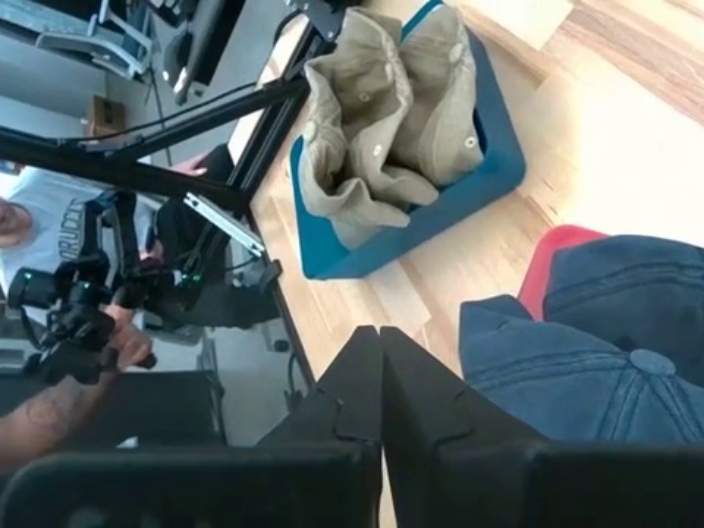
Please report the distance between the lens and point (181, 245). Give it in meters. 0.946 m
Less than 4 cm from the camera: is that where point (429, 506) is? no
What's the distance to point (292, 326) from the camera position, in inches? 26.0 in
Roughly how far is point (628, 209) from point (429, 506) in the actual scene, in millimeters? 342 mm
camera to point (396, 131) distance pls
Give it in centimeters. 36.1 cm
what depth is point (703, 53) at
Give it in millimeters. 324 mm
